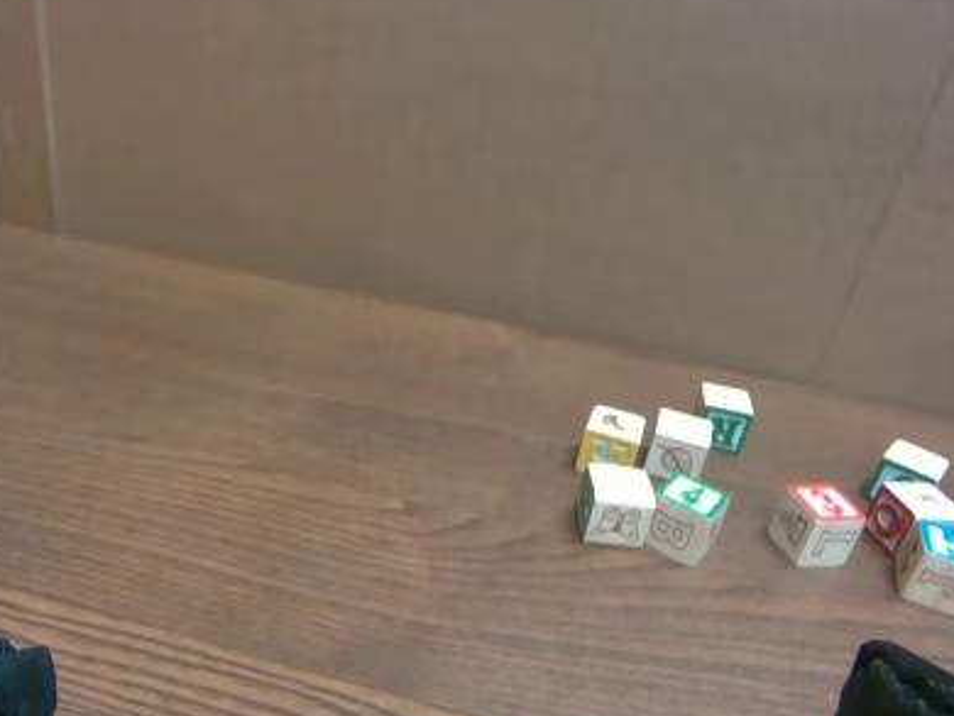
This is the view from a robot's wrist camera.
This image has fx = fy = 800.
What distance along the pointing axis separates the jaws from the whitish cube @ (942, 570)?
Still 234 mm.
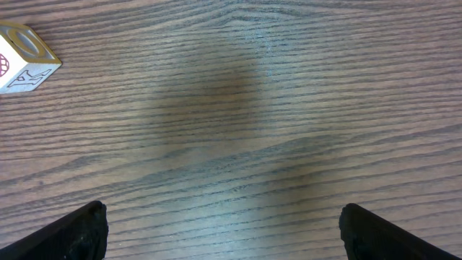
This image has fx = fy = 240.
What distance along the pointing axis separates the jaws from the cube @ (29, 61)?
Still 62 mm.
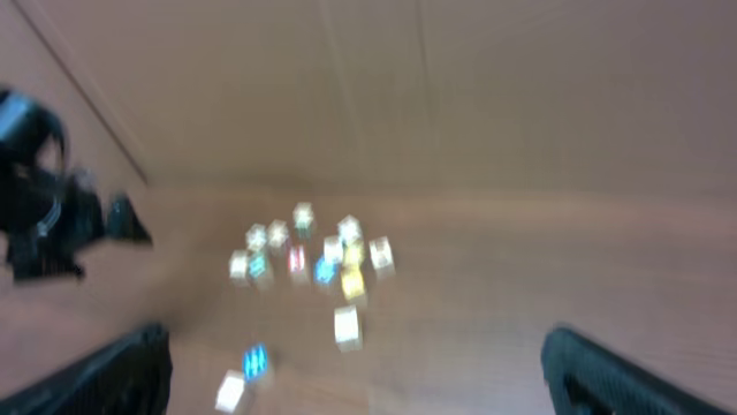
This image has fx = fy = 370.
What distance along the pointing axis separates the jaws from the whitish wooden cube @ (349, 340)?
Still 306 mm.
